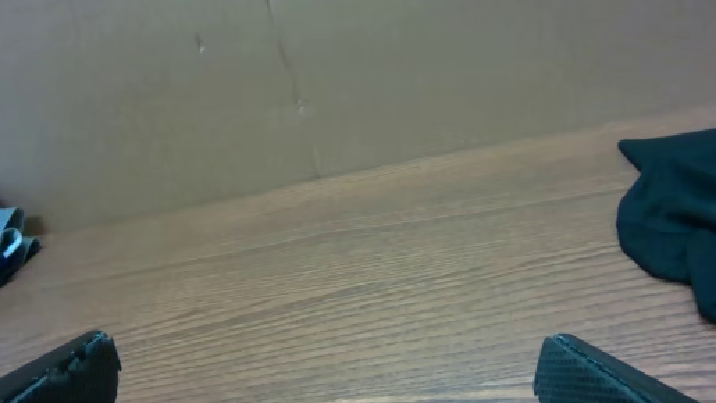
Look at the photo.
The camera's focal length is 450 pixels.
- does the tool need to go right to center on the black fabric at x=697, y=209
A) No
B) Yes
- B)
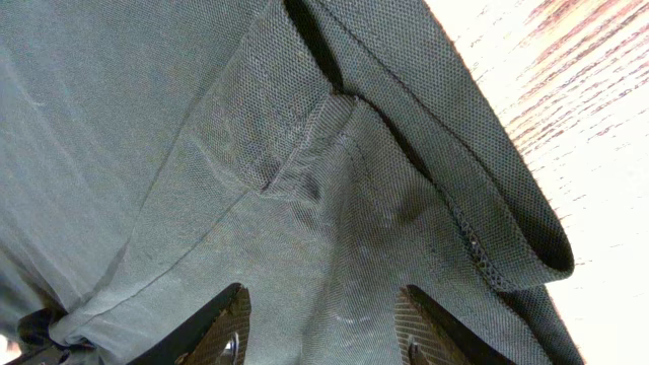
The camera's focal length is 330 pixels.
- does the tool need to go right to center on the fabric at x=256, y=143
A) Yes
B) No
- B)
